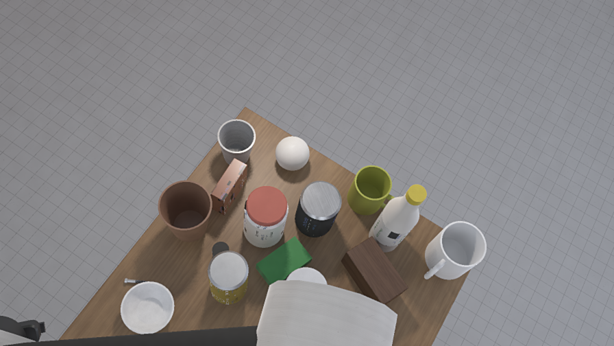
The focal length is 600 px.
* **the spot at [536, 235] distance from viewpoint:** 1.95m
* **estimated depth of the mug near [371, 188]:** 1.18m
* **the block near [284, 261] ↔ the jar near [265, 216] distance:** 0.12m
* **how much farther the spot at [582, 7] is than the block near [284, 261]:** 1.29m
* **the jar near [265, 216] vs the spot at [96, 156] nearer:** the jar near [265, 216]
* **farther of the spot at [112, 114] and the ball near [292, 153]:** the spot at [112, 114]
